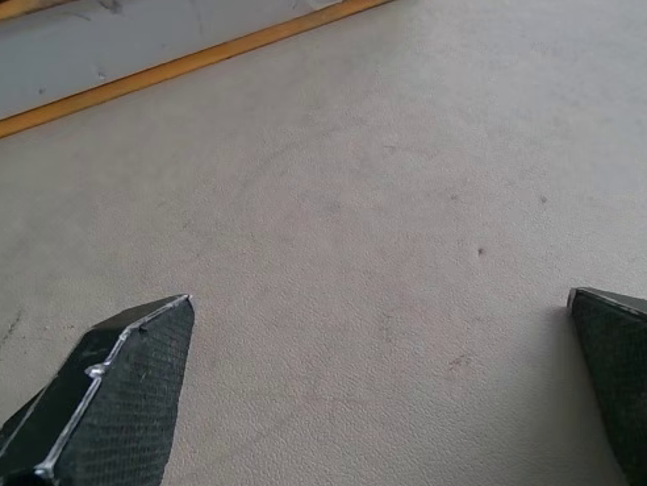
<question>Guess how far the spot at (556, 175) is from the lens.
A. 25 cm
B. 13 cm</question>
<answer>B</answer>
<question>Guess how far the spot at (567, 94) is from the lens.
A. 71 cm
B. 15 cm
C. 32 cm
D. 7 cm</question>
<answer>B</answer>
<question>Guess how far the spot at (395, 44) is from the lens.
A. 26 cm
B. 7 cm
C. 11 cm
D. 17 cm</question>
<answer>D</answer>
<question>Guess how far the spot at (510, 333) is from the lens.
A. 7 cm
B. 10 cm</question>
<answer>B</answer>
